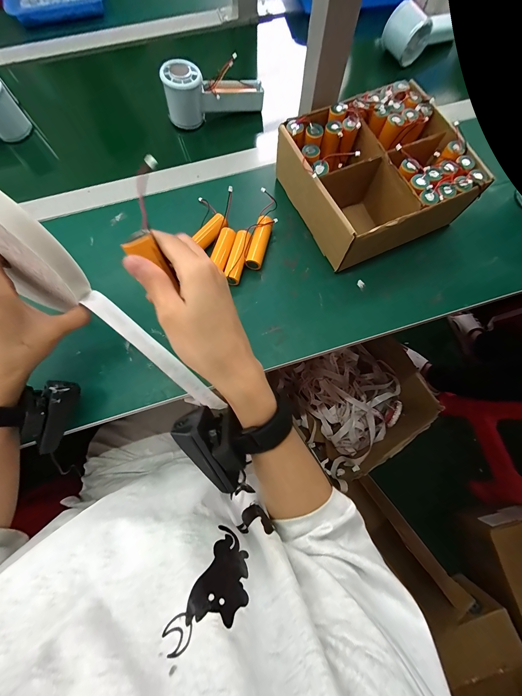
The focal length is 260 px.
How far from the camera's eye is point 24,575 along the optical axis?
0.176 m

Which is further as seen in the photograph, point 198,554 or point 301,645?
point 198,554

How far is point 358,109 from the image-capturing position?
32.8 cm

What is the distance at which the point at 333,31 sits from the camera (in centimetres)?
27.2

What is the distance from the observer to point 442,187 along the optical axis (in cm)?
29.8

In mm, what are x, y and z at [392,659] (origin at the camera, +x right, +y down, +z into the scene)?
(69, 163, 135)

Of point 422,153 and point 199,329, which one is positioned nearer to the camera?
point 199,329

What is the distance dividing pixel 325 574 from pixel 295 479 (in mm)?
77

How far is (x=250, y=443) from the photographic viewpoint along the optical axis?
0.198 meters

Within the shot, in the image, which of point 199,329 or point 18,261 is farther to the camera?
point 18,261

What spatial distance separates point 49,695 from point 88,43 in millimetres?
828

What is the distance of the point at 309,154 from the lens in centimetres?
30.9

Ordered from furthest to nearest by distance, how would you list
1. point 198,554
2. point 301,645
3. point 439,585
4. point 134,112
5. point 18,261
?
point 134,112 > point 439,585 > point 18,261 > point 198,554 > point 301,645

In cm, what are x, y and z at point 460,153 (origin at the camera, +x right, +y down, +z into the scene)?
(24.0, -23.5, 31.2)

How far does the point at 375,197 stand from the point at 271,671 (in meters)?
0.445

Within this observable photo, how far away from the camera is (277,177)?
1.272ft

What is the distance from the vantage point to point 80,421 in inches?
11.80

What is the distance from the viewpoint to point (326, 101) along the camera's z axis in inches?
12.92

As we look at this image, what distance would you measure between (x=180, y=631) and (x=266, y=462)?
0.441 feet

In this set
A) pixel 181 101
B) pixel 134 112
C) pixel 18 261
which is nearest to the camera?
pixel 18 261

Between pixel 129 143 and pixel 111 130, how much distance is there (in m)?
0.070

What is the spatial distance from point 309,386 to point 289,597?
62.1 centimetres

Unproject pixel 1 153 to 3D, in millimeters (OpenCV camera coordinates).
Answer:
(-436, -327, 433)
